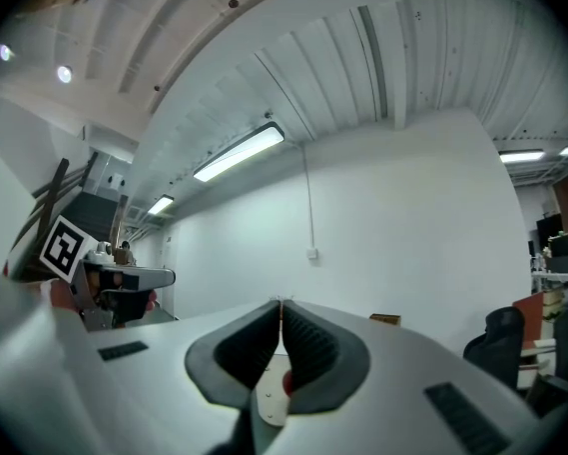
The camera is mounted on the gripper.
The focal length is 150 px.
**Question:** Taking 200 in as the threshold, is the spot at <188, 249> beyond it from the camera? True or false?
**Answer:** False

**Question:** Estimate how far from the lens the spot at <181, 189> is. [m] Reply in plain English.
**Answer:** Measured from the camera, the spot at <181, 189> is 2.535 m away.

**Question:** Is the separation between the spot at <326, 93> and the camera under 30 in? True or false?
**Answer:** False

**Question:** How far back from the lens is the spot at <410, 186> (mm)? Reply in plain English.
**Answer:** The camera is separated from the spot at <410, 186> by 1014 mm.

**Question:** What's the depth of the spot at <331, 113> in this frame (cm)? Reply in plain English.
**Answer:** Looking through the camera, the spot at <331, 113> is about 125.4 cm away.

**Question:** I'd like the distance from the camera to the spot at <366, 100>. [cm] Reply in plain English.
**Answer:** Relative to the camera, the spot at <366, 100> sits at a depth of 105.8 cm.

